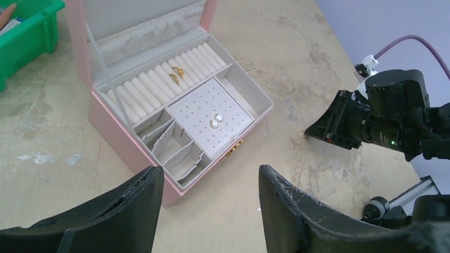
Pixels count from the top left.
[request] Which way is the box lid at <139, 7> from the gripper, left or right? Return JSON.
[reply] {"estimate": "left"}
